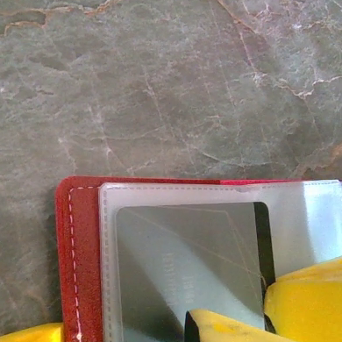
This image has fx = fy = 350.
Q: Which way is the silvery grey plastic card at (189, 262) from the hand, and how far along each of the hand's axes (inches)?
A: The move is 0.6 inches to the right, 0.5 inches up and 0.5 inches forward.
Q: Which way is the red leather-look folding card holder at (81, 279) from the hand, and how far along each of the hand's axes (inches)?
A: The move is 0.5 inches to the left, 0.7 inches up and 0.0 inches back.
